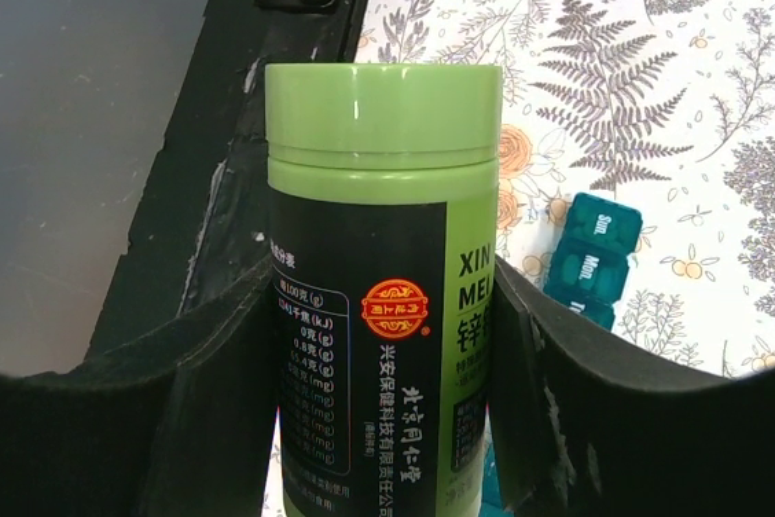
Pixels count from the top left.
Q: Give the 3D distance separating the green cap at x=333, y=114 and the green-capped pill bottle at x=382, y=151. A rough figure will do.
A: 1 centimeter.
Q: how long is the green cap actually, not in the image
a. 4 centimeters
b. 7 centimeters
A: a
